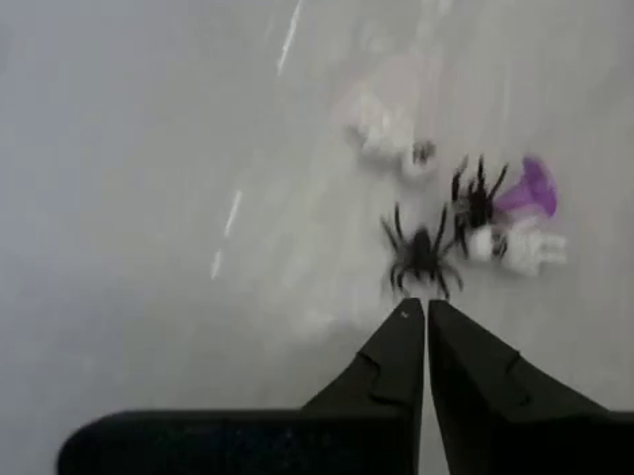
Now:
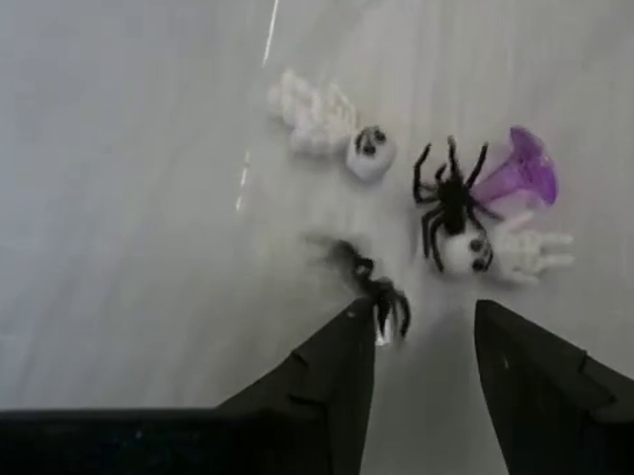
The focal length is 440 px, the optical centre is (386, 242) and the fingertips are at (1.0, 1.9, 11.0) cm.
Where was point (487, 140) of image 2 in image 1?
[508, 161]
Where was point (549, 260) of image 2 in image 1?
[547, 256]
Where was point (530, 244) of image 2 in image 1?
[533, 242]
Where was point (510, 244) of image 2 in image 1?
[518, 241]
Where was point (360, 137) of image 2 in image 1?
[416, 150]
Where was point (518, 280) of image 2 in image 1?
[522, 270]
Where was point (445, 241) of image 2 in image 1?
[471, 235]
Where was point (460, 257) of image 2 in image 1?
[482, 245]
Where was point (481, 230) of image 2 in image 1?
[499, 228]
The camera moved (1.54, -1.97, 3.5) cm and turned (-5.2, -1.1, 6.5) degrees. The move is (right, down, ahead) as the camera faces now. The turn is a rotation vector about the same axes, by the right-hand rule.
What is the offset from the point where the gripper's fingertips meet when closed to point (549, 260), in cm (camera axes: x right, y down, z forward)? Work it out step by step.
In image 1: (547, 256)
Lens distortion: small
With the camera's turn undone = (547, 256) rotated by (5.2, 1.1, -6.5) degrees = (555, 197)
Disparity in y = 197 − 260 = -63 px
Pixels from centre = 197 − 242 = -45 px
Depth = (focal length × move down − pixels from centre × move ahead) / disparity = (440 × (-1.97) − (-45) × 3.5) / (-63) = (-866.8 − (-157.5)) / (-63) = -709.3 / (-63) = 11.3 cm
Right of the camera = (x − centre x) × depth / focal length = (549 − 386) × 11.3 / 440 = 4.2 cm
Down from the camera = (y − centre y) × depth / focal length = (260 − 242) × 11.3 / 440 = 0.5 cm
From the fingertips = (right, down, depth) − fingertips = (4.2, 0.5, 11.3) − (1.0, 1.9, 11.0) = (3.2, -1.4, 0.3) cm
Between the fingers? maybe
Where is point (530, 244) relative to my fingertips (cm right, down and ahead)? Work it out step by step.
In image 1: (533, 242)
Lens distortion: small
With the camera's turn undone = (533, 242) rotated by (5.2, 1.1, -6.5) degrees = (540, 185)
Disparity in y = 185 − 244 = -59 px
Pixels from centre = 185 − 242 = -57 px
Depth = (focal length × move down − pixels from centre × move ahead) / disparity = (440 × (-1.97) − (-57) × 3.5) / (-59) = (-866.8 − (-199.5)) / (-59) = -667.3 / (-59) = 11.3 cm
Right of the camera = (x − centre x) × depth / focal length = (530 − 386) × 11.3 / 440 = 3.7 cm
Down from the camera = (y − centre y) × depth / focal length = (244 − 242) × 11.3 / 440 = 0.1 cm
From the fingertips = (right, down, depth) − fingertips = (3.7, 0.1, 11.3) − (1.0, 1.9, 11.0) = (2.7, -1.8, 0.3) cm
Between the fingers? maybe
